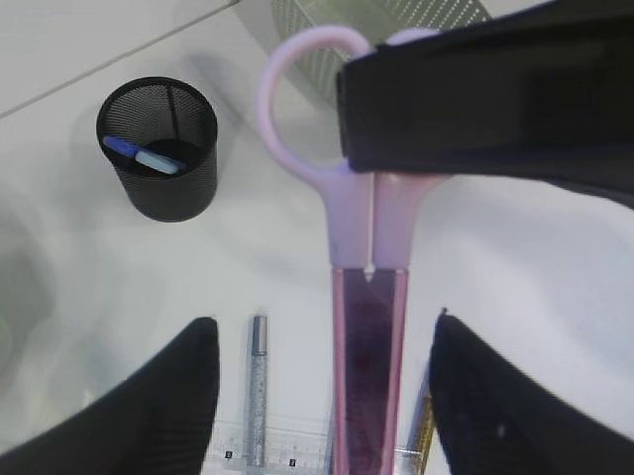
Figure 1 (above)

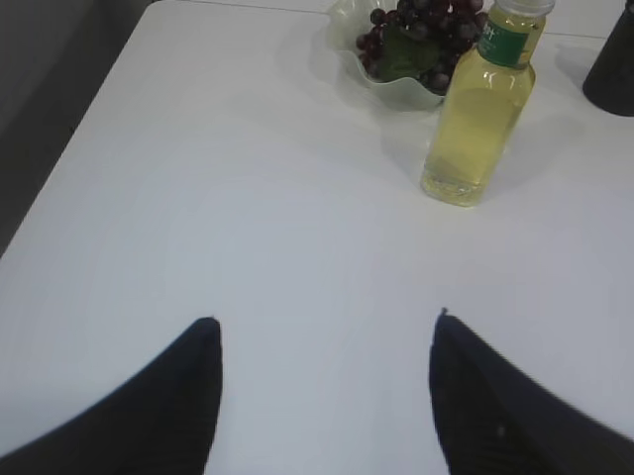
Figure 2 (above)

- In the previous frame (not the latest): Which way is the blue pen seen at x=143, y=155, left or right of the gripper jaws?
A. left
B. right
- A
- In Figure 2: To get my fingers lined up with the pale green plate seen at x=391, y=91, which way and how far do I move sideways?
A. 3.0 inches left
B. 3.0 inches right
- B
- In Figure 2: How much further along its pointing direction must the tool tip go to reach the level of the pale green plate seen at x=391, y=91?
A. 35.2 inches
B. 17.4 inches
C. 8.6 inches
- B
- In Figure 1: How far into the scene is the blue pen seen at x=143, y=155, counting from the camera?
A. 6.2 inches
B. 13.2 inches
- B
